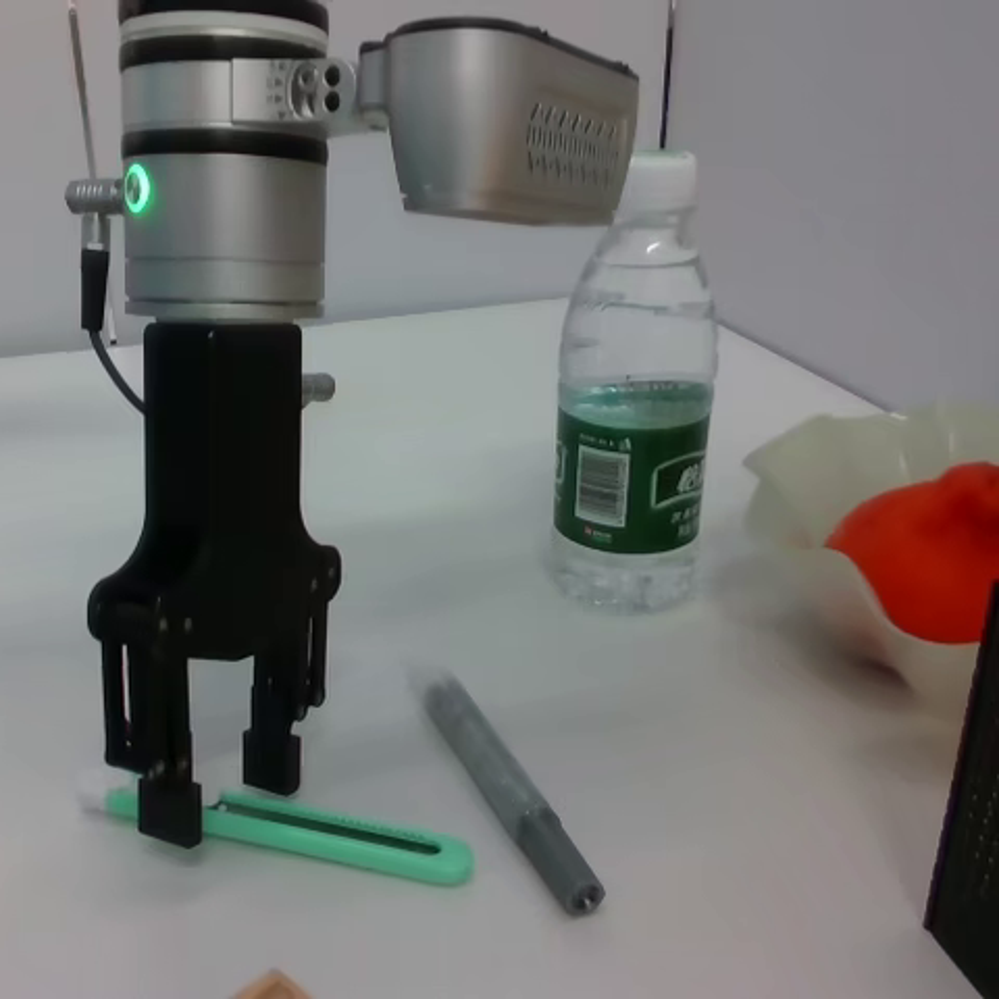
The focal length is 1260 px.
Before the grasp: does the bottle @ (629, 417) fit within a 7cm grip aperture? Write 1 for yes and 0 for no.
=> 1
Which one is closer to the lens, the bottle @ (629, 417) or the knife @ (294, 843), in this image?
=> Should be the knife.
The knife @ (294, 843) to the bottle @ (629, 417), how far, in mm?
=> The distance is about 209mm.
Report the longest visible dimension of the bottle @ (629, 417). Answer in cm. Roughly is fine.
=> Looks like 18cm.
